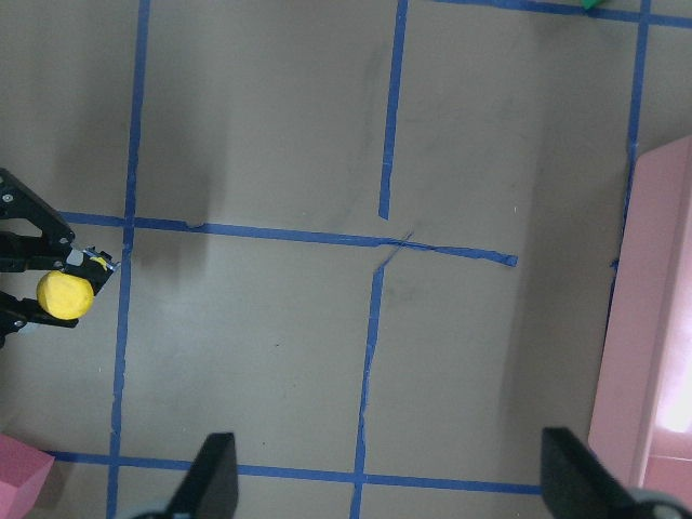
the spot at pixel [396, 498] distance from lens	19.8 in.
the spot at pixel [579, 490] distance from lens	4.8 in.
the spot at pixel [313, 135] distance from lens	18.9 in.
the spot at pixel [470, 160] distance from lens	19.1 in.
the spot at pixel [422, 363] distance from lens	19.5 in.
